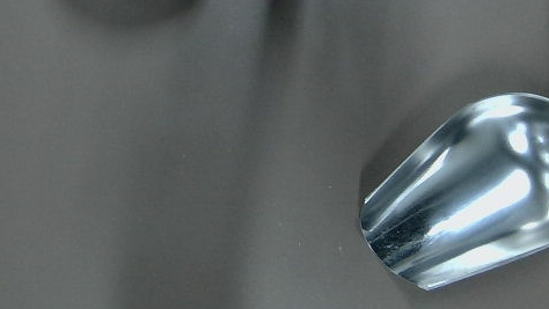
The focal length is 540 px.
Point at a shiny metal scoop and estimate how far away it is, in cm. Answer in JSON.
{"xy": [487, 195], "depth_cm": 34.3}
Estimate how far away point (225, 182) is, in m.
0.379
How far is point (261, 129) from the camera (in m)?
0.382
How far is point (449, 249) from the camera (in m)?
0.343
